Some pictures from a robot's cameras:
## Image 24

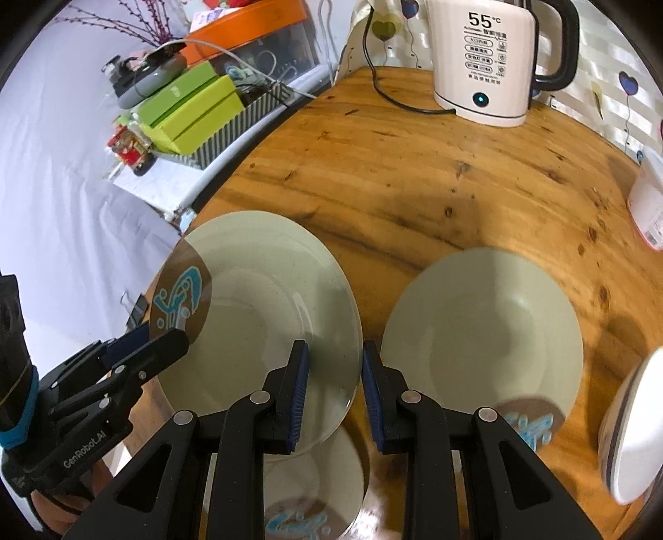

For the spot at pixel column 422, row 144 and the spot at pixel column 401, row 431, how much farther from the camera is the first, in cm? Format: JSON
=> {"result_cm": 17.7}
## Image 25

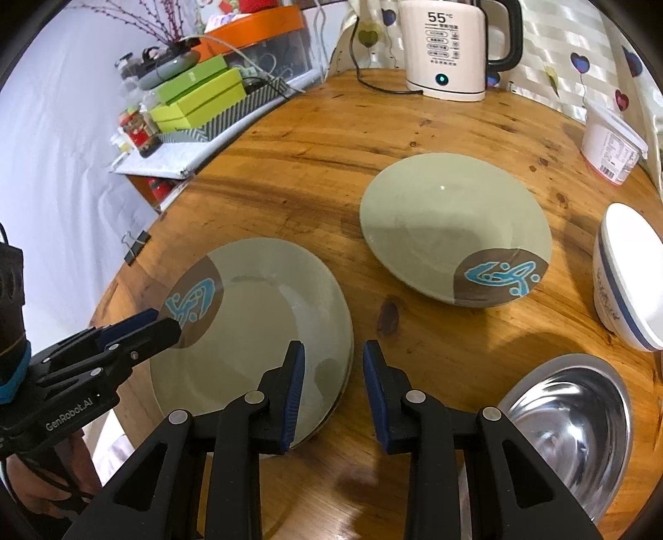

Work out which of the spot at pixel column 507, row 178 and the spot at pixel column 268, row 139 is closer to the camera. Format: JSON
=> {"result": "spot at pixel column 507, row 178"}
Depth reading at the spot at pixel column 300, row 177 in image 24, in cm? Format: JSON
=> {"result_cm": 26.5}
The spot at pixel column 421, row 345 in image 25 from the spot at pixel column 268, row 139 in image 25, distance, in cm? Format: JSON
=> {"result_cm": 32.9}
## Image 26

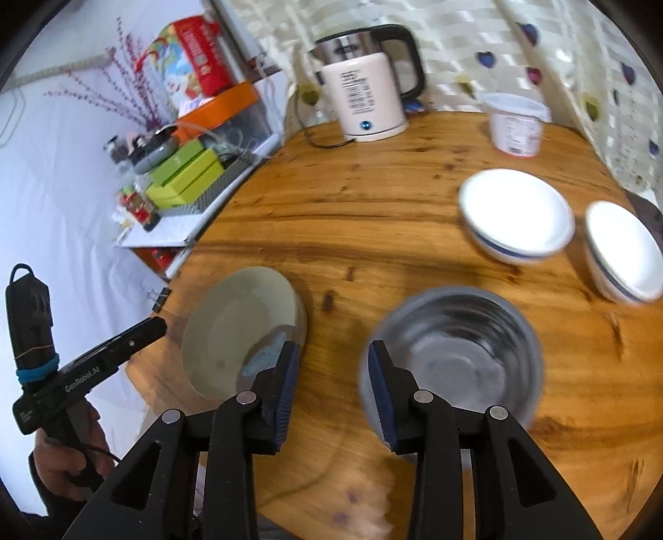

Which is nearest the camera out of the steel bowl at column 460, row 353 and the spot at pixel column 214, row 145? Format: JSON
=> {"result": "steel bowl at column 460, row 353"}
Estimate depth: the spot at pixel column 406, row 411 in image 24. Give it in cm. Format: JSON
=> {"result_cm": 7.2}
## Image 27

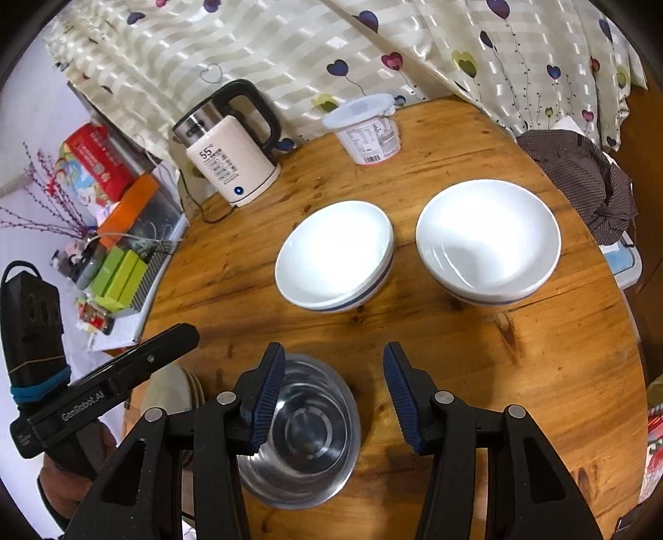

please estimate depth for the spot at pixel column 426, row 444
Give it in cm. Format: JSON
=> {"result_cm": 6.2}
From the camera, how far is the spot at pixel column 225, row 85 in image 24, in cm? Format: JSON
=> {"result_cm": 31.0}
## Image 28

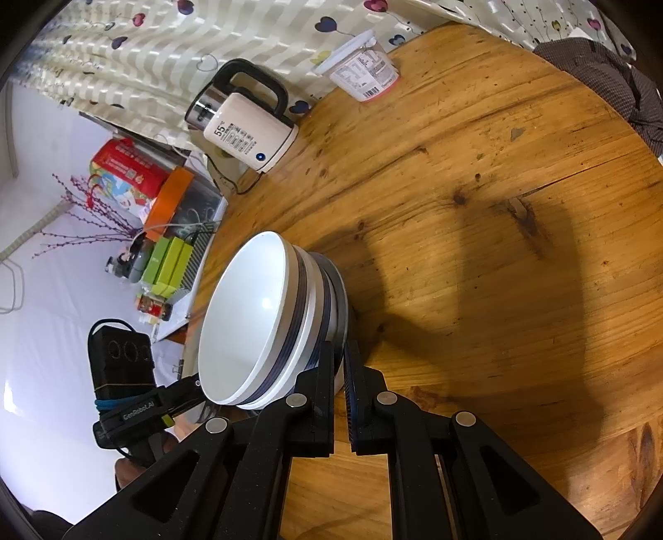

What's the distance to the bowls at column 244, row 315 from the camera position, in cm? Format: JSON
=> {"result_cm": 17.9}
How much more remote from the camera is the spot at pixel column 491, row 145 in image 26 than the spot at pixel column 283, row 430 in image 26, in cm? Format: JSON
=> {"result_cm": 26.2}
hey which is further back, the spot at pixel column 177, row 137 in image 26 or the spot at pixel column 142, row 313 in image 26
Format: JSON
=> {"result": "spot at pixel column 142, row 313 in image 26"}
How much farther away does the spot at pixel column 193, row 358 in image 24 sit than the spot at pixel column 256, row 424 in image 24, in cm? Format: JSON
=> {"result_cm": 8.2}
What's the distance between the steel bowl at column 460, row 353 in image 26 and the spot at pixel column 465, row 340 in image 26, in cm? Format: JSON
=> {"result_cm": 1.1}
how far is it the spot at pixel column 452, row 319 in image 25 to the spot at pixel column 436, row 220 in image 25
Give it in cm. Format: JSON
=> {"result_cm": 7.6}
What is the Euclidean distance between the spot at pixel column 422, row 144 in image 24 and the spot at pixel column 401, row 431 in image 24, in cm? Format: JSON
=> {"result_cm": 27.9}
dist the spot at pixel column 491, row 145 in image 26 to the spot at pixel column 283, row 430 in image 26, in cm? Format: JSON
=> {"result_cm": 49.0}
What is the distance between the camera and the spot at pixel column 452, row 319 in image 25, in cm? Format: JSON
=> {"result_cm": 14.7}
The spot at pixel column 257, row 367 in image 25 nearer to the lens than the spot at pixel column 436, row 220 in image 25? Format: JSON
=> {"result": true}
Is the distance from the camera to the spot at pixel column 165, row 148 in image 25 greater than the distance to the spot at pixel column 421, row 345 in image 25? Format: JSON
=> {"result": true}
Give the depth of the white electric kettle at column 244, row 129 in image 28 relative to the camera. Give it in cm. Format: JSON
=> {"result_cm": 43.3}
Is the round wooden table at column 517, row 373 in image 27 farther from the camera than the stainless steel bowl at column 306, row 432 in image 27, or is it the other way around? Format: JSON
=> {"result": "stainless steel bowl"}
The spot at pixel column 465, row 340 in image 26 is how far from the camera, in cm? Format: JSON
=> {"result_cm": 18.1}
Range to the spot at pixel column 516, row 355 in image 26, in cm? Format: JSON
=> {"result_cm": 14.3}
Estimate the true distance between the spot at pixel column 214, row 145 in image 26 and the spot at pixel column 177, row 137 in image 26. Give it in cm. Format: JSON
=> {"result_cm": 12.0}
